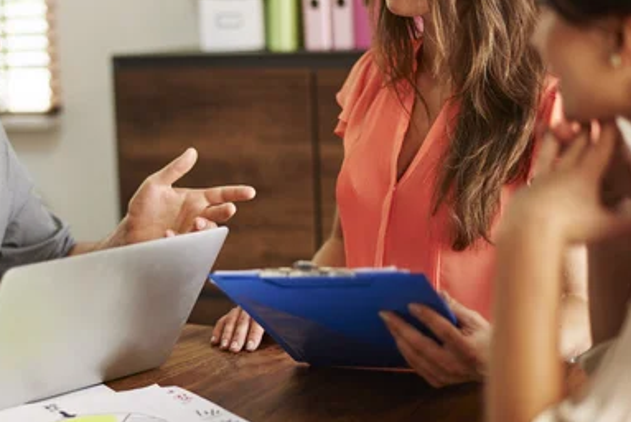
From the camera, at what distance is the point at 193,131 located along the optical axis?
317cm

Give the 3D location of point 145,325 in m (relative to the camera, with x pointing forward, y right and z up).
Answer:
(1.48, -0.22, -0.15)

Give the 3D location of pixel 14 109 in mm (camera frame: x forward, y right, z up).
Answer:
(3925, -1039, 349)

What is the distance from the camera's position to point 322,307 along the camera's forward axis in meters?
1.35

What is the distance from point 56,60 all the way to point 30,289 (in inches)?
106

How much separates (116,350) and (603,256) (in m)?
0.61

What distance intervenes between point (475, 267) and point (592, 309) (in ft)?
1.89

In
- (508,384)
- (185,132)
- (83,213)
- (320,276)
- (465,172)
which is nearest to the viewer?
(508,384)

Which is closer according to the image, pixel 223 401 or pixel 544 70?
pixel 223 401

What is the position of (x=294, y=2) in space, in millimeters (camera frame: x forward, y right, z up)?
(3096, -57, 559)

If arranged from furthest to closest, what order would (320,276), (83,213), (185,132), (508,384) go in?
(83,213)
(185,132)
(320,276)
(508,384)

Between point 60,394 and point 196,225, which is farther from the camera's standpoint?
point 196,225

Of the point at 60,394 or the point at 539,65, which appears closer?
the point at 60,394

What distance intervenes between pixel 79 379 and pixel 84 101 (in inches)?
99.2

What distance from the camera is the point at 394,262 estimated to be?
76.2 inches

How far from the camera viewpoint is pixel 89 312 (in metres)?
1.38

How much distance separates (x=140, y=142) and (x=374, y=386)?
6.29 ft

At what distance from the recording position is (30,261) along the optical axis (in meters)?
2.16

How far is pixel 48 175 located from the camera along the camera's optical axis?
12.9ft

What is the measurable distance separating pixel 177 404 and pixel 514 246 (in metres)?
0.52

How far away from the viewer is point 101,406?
54.2 inches

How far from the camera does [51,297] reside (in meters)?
1.31

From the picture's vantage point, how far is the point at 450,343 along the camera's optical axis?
1.35 metres
